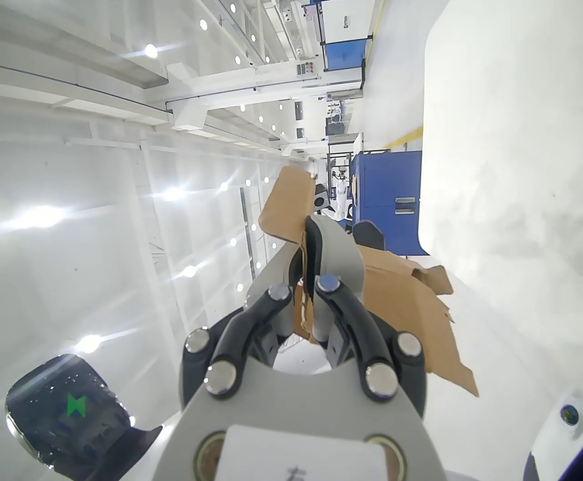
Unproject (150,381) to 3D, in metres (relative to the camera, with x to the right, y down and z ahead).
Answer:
(-2.667, 2.652, 3.668)

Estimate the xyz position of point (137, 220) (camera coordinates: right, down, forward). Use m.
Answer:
(-2.907, -0.221, 3.769)

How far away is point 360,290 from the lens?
95mm

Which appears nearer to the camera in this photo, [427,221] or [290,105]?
[427,221]

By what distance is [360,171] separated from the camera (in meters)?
1.300

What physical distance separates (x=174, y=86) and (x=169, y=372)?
558.9cm

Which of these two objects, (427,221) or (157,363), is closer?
(427,221)

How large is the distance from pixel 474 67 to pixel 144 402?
542.4 cm

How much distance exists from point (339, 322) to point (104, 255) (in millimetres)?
4456

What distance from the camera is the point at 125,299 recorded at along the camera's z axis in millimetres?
3474

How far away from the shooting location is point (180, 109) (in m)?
4.305

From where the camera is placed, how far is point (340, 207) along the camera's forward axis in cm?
215.1

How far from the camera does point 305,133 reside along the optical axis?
6.995 meters

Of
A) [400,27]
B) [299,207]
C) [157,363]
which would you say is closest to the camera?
[299,207]

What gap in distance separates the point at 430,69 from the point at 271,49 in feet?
26.265

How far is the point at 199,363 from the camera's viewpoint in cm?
6.7

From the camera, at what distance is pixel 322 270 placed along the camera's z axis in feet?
0.321
